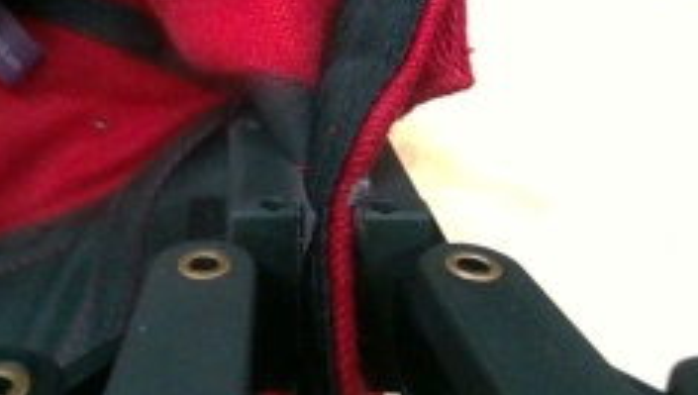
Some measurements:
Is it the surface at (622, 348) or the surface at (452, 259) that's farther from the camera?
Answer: The surface at (622, 348).
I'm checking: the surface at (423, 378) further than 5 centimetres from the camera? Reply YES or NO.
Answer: YES.
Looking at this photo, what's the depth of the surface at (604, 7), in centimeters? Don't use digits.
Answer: Thirty-five centimetres.
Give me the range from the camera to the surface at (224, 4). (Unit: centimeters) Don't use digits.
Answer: Twelve centimetres.
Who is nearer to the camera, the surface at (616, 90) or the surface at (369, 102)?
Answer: The surface at (369, 102).
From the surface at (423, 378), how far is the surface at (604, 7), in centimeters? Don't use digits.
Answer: Thirty-two centimetres.
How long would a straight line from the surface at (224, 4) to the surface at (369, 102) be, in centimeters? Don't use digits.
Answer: Five centimetres.
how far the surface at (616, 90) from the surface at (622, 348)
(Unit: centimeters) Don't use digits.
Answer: Thirteen centimetres.
